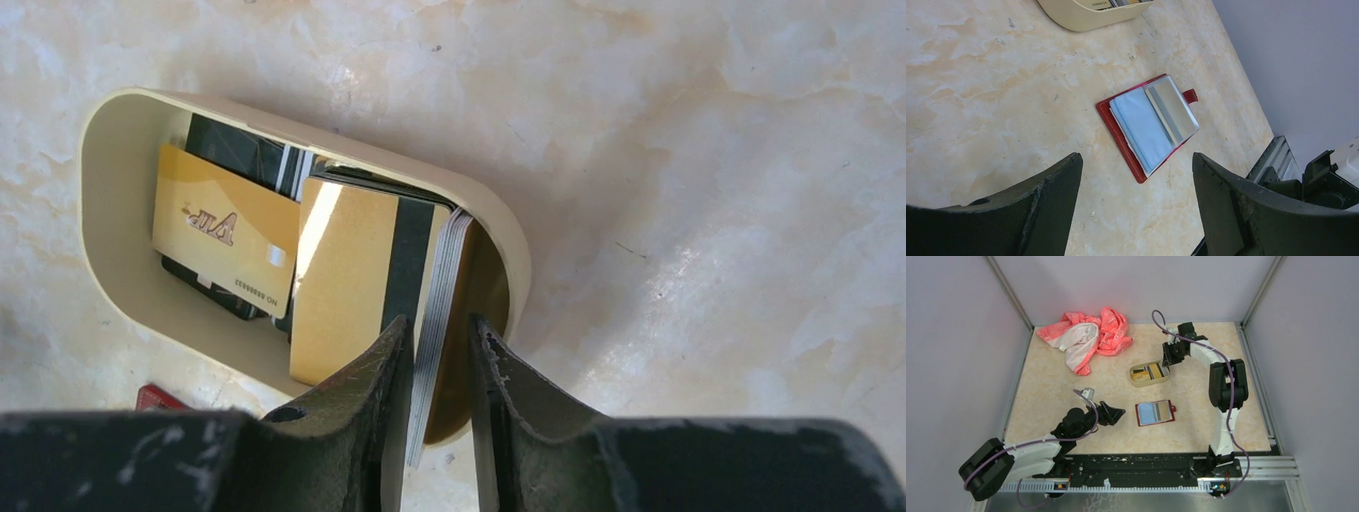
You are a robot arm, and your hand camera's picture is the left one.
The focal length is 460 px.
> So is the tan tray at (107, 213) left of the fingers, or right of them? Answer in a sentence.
Relative to my fingers, the tan tray at (107, 213) is on my left.
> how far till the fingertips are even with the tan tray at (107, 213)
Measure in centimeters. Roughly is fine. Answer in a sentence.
Ignoring sideways offset, the tan tray at (107, 213) is ahead of the fingertips along the tool axis by 7 cm.
